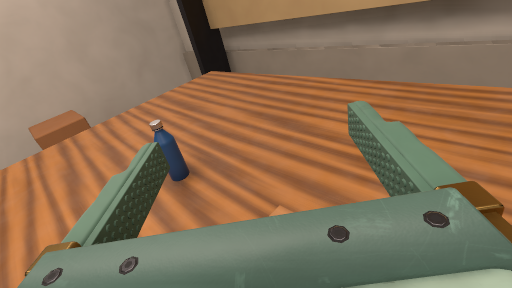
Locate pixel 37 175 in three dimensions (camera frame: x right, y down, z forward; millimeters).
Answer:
(-600, 87, 705)

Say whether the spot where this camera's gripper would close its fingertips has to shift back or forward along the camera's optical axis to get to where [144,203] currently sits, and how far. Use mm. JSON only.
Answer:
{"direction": "back", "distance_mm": 26}

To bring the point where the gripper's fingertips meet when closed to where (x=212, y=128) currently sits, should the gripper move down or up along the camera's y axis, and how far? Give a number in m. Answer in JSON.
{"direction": "up", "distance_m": 0.039}

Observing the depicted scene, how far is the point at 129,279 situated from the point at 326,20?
5.373 feet

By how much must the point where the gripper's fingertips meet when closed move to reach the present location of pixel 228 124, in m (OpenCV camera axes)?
(-0.073, -0.049, 0.548)

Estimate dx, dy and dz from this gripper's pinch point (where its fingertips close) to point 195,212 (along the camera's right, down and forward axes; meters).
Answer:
(-0.101, 0.121, 0.285)

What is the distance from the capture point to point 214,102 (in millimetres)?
872

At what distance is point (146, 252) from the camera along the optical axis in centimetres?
6.5

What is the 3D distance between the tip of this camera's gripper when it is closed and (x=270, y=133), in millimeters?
456

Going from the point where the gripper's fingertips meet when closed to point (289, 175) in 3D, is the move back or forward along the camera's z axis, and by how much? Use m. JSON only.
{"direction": "forward", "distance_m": 0.310}

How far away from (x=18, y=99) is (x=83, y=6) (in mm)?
832

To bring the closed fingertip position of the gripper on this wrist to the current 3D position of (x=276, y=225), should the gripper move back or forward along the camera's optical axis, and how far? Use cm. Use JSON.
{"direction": "back", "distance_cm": 9.0}

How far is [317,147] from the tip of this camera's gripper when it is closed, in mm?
385

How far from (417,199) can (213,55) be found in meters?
2.117

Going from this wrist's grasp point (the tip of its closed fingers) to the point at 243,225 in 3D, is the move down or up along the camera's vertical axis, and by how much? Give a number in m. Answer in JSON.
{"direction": "down", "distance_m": 0.025}

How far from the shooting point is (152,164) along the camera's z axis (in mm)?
140

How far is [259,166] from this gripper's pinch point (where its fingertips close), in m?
0.357

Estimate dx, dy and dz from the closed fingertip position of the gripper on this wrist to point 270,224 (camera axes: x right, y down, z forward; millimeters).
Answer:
(6, 24, -89)

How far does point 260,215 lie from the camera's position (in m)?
0.399

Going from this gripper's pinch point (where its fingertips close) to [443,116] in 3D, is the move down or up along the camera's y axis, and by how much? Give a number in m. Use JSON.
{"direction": "up", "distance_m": 0.050}
